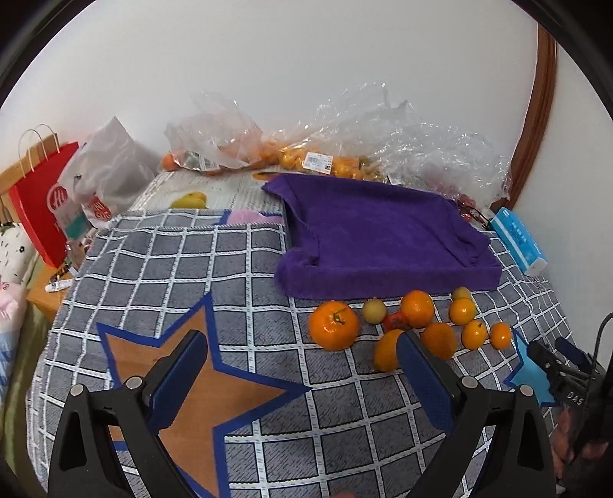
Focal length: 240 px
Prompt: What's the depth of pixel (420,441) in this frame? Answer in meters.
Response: About 0.138 meters.

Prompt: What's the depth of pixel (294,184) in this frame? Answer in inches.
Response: Depth: 13.6 inches.

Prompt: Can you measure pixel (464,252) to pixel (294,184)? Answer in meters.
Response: Just about 0.309 meters.

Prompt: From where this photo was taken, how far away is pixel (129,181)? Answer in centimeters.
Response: I'd say 39.5 centimeters.

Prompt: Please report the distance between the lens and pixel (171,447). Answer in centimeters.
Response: Depth: 11.3 centimeters.

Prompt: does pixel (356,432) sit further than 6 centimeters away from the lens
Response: Yes.

